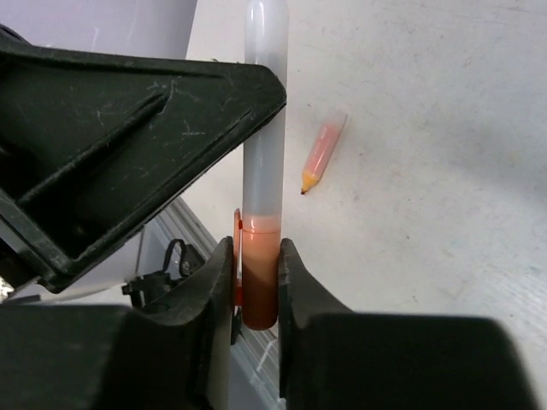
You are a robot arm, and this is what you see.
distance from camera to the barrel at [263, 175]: 11.2 centimeters.
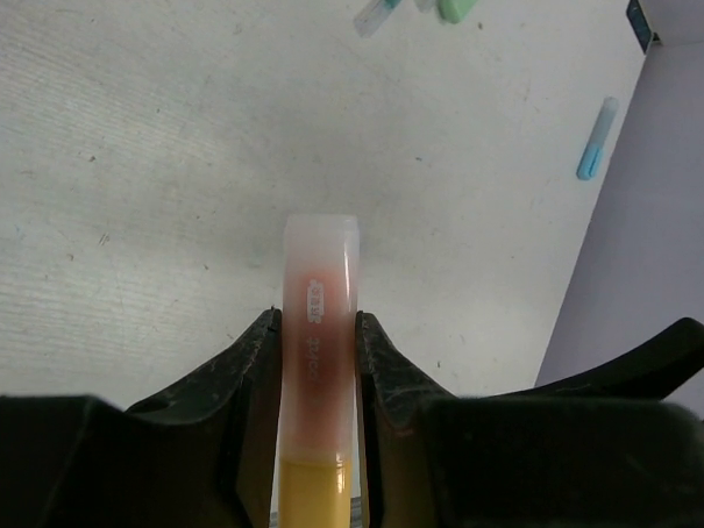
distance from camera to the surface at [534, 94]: 51.6 centimeters.
